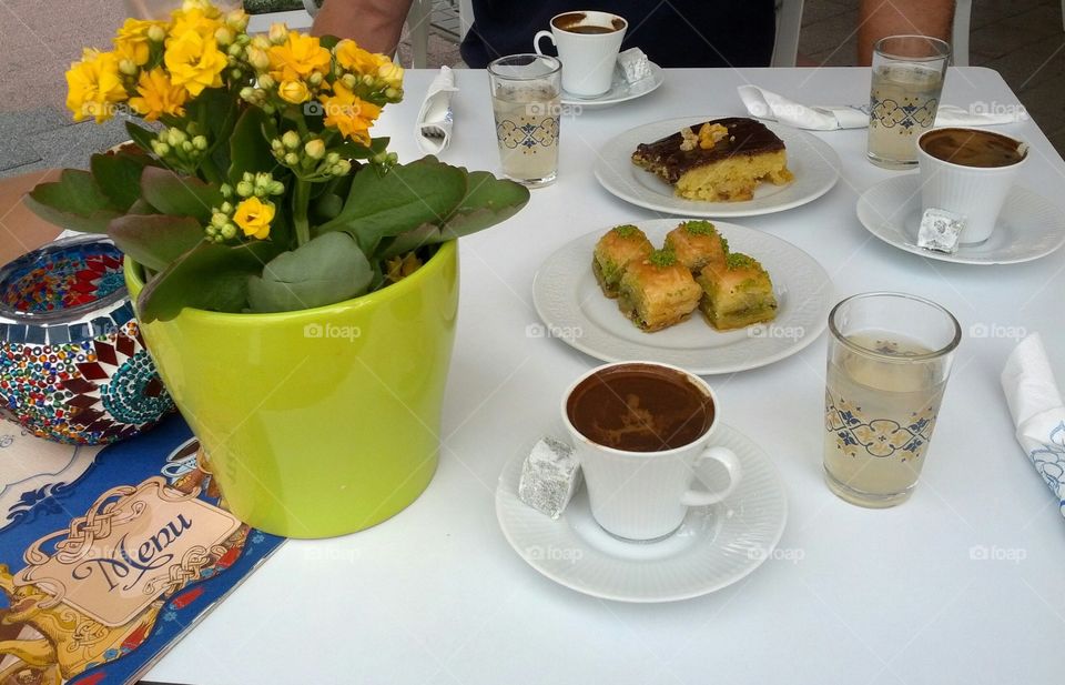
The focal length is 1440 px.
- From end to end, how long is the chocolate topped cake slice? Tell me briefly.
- 9.6 cm or so.
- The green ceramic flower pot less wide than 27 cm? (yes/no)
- yes
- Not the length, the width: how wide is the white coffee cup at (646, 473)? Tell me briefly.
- roughly 6.2 cm
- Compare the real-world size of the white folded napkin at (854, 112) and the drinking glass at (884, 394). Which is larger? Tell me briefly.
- In real life, the white folded napkin.
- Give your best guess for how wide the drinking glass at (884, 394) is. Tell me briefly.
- Roughly 5.1 cm.
